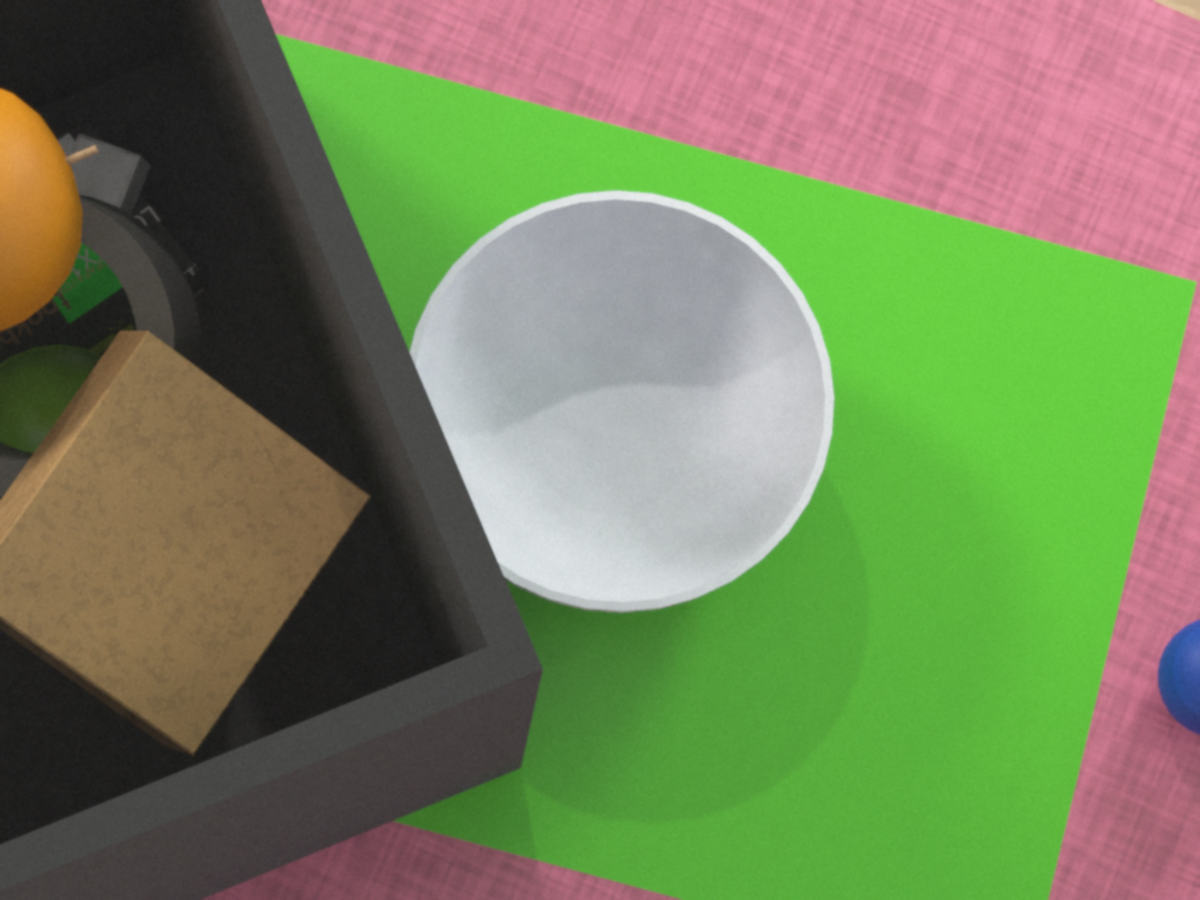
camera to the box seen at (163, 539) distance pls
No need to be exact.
127 centimeters
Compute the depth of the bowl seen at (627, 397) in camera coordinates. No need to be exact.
145 centimeters
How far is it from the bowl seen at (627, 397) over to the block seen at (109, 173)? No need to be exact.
20 centimeters
